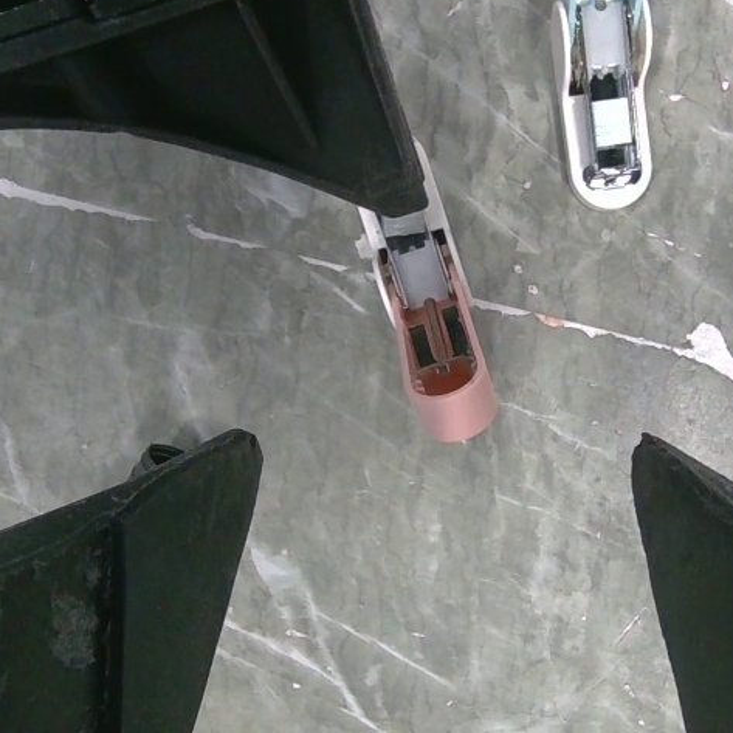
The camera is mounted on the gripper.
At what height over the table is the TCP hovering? 90 mm
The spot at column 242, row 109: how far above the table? 73 mm
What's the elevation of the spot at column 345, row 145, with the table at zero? 59 mm
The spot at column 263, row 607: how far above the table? 0 mm
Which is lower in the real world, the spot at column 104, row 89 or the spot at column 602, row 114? The spot at column 602, row 114
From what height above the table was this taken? 237 mm
